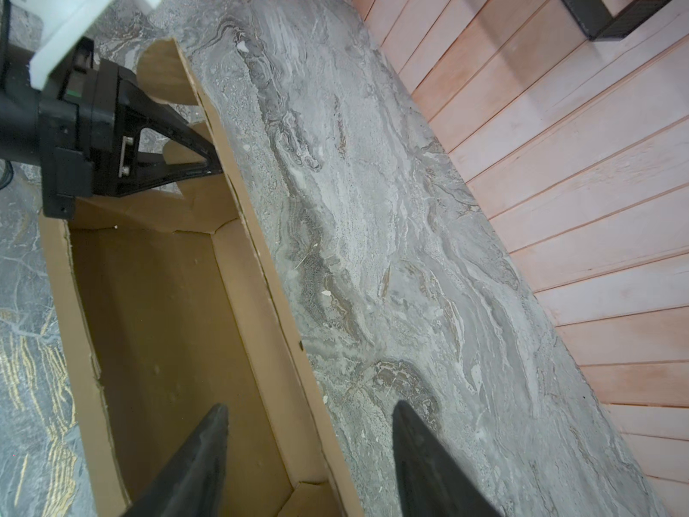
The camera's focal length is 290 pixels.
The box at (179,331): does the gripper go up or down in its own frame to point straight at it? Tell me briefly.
It's down.
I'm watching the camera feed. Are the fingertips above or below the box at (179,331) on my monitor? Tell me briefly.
The fingertips appear below the box at (179,331) in the photo.
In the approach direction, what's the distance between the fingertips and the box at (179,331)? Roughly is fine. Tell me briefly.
142 mm forward.
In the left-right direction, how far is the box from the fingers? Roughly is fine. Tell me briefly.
Estimate: 114 mm to the left.
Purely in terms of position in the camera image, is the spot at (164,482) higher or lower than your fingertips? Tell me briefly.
The spot at (164,482) is lower in the camera image.
